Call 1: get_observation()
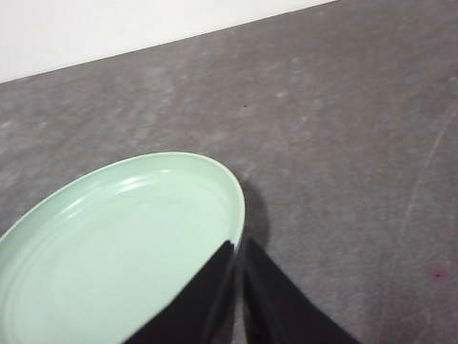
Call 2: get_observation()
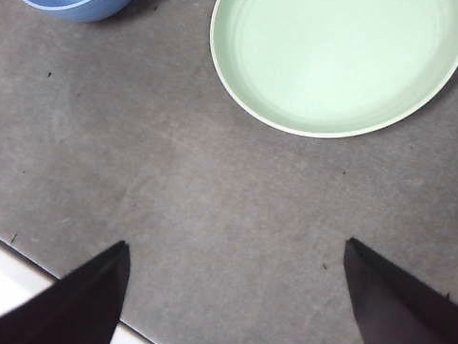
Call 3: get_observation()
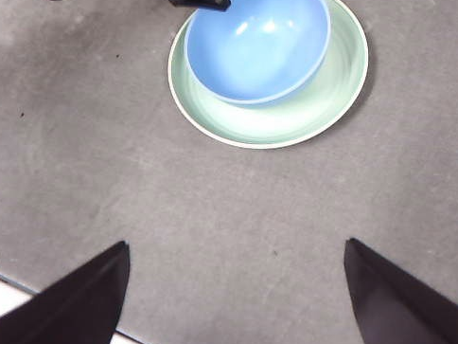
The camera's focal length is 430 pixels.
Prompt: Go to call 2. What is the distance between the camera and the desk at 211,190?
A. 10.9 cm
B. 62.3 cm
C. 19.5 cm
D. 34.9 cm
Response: D

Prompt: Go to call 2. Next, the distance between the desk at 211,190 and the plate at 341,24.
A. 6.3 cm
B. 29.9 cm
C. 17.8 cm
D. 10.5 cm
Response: C

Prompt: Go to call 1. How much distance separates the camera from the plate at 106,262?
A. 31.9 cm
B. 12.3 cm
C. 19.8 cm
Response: A

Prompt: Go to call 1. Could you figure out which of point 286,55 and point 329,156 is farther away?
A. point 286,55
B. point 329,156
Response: A

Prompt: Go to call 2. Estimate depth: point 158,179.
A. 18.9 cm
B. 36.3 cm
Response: B

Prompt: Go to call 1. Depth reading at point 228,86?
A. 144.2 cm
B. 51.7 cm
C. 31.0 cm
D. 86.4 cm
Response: B

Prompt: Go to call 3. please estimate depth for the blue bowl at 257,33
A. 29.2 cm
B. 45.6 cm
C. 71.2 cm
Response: B

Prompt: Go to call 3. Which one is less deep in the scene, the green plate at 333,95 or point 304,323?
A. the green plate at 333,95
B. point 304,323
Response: B

